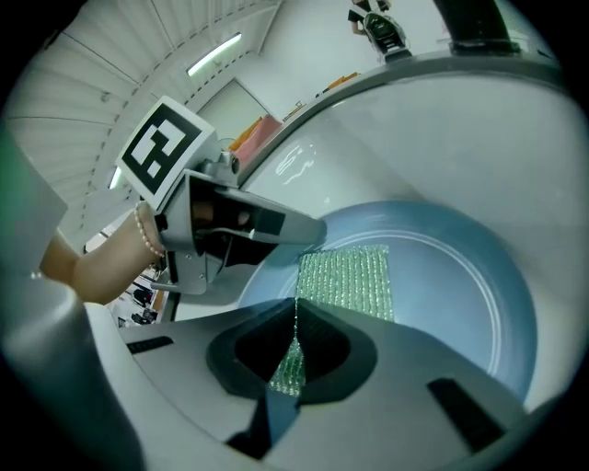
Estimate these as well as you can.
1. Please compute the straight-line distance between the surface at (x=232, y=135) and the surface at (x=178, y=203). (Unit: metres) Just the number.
4.585
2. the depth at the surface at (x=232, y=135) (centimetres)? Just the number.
331.9
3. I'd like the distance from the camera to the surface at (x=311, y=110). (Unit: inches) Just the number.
6.3
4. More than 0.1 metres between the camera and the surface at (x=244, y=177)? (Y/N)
Y
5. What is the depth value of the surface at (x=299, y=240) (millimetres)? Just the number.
121
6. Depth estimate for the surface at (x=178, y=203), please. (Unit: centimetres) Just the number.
7.0
